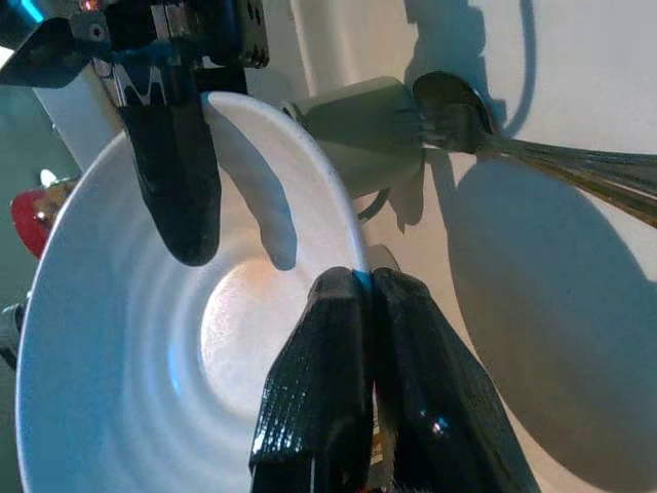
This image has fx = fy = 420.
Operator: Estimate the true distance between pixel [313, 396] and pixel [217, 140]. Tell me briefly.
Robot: Approximately 11.9 centimeters.
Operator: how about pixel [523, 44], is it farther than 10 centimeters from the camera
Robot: Yes.
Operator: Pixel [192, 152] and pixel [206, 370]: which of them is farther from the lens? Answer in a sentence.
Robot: It would be pixel [206, 370].
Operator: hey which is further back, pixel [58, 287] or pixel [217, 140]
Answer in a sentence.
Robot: Pixel [58, 287] is the more distant one.
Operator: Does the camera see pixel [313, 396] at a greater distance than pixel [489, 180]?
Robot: No.
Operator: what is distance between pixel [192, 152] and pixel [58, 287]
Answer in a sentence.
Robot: It comes to 10.0 centimeters.
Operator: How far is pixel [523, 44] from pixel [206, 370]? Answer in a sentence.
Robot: It's about 18.7 centimeters.
